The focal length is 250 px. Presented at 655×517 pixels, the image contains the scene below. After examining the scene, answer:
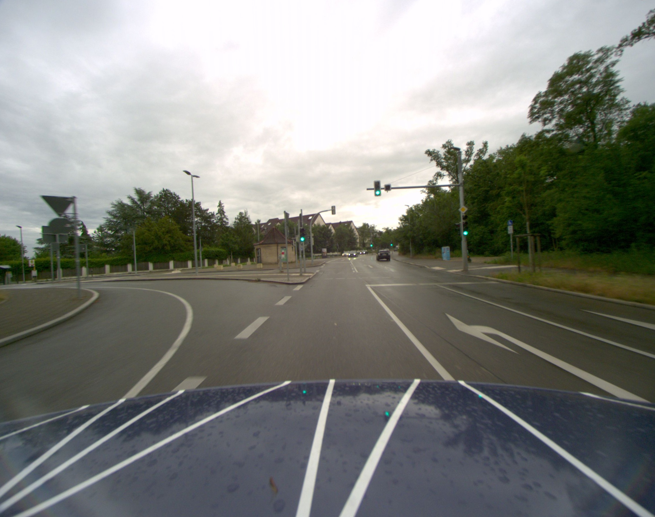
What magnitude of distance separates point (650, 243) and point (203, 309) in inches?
794

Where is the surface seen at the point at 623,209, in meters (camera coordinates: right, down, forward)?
(14.17, -2.32, 11.65)

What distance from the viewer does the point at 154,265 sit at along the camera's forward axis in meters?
41.1

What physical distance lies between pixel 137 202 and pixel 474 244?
57.4 metres

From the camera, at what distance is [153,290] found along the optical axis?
12.8 meters

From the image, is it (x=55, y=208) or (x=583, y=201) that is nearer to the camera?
(x=55, y=208)

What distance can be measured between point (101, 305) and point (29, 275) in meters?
45.6

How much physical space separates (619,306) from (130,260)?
2016 inches

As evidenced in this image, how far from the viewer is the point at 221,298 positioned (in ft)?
32.6

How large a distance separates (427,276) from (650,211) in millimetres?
10330

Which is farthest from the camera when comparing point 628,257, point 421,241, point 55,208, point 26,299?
point 421,241

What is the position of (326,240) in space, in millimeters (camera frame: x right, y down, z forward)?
(-305, -5151, 70649)

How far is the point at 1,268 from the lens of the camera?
3598 centimetres

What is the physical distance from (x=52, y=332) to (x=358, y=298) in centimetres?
795

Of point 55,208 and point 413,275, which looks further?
point 413,275

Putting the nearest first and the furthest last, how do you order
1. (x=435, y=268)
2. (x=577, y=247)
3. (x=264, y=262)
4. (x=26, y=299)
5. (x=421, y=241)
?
(x=26, y=299), (x=577, y=247), (x=435, y=268), (x=264, y=262), (x=421, y=241)

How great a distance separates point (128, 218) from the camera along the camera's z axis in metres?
56.2

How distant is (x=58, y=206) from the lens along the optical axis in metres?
9.08

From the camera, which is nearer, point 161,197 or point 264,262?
point 264,262

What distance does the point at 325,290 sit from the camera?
11096 mm

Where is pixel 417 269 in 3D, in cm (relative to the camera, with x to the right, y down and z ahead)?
(724, 90, 2001)

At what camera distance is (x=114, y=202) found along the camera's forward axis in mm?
54953

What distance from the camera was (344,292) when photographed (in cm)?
1006
